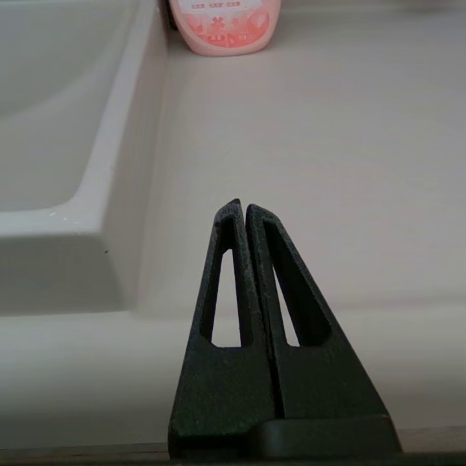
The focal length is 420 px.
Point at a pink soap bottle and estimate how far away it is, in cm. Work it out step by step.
Location: (225, 26)
Edges: (178, 28), (274, 28)
Span in the image = 274 − 178 = 96 px
Actual span ≈ 9.2 cm
Distance from the camera = focal length × actual span ÷ span in the image = 420 × 9.2 ÷ 96 = 40.2 cm
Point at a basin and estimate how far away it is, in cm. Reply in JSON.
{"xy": [0, 91], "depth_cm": 42.4}
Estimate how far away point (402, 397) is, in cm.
19.0
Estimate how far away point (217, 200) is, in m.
0.268
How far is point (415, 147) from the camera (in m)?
0.296
